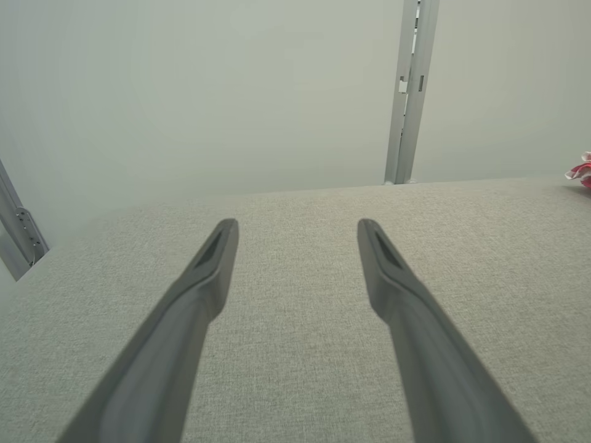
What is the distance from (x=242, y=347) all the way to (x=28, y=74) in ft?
2.534

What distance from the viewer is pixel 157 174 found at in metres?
0.751

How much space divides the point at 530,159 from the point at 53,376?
41.09 inches

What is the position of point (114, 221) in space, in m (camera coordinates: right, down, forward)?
(-0.267, 0.001, 0.433)

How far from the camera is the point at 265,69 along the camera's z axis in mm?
649

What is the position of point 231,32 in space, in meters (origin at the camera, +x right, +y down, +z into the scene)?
(-0.132, -0.394, 0.605)

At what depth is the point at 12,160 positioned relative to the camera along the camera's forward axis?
2.270 ft

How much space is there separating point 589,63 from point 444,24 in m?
0.379

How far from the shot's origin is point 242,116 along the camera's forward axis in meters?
0.696

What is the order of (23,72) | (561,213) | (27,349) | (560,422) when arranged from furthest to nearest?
(23,72), (561,213), (27,349), (560,422)

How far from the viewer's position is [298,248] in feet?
1.110

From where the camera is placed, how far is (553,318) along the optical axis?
24.8 centimetres

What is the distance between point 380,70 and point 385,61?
0.021m

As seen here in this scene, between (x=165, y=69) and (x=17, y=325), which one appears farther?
(x=165, y=69)

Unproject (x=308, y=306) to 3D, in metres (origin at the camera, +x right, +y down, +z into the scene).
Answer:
(0.012, 0.075, 0.268)

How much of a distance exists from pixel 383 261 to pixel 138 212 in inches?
17.59

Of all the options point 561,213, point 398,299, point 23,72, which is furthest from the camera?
point 23,72

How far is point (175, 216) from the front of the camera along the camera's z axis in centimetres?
42.8

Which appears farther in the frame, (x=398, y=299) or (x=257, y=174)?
(x=257, y=174)

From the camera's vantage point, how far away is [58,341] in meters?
0.249

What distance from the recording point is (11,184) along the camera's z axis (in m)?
0.717

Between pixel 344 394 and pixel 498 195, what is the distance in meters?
0.382

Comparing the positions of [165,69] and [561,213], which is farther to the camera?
[165,69]
